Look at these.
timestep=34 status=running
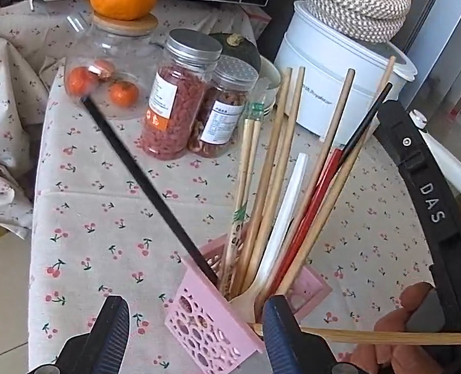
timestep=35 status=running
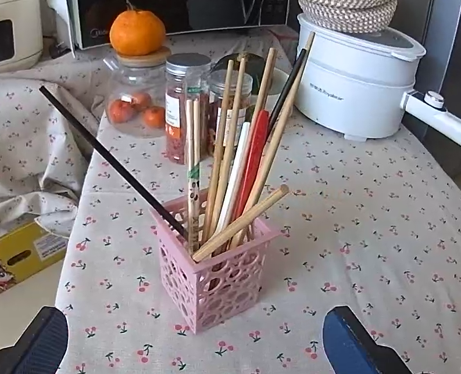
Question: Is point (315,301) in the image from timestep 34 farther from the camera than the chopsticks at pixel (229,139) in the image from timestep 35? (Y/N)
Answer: N

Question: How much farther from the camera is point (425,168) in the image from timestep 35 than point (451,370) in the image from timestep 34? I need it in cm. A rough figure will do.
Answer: 45

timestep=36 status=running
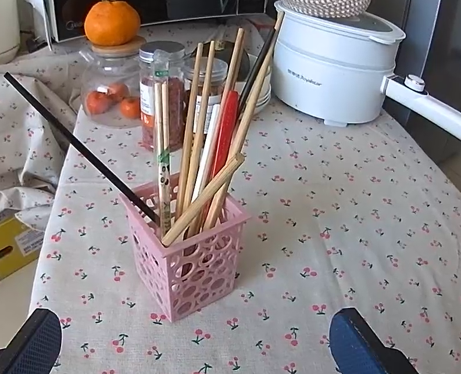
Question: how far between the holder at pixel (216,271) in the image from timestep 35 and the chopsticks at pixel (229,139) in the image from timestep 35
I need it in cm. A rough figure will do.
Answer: 12

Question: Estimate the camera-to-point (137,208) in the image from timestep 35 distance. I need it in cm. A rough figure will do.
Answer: 43

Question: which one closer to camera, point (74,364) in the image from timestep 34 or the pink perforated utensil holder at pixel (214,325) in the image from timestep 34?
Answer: point (74,364) in the image from timestep 34

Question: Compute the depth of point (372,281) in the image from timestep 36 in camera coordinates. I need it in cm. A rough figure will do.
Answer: 35

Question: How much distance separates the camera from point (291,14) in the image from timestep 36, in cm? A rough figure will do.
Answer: 52

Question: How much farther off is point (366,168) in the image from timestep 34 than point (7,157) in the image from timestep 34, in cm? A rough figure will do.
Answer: 9

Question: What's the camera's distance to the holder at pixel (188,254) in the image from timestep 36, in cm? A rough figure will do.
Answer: 26

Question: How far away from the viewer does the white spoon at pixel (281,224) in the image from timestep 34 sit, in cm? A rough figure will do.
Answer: 24

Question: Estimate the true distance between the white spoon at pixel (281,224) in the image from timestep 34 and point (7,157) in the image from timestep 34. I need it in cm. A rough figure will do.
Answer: 48

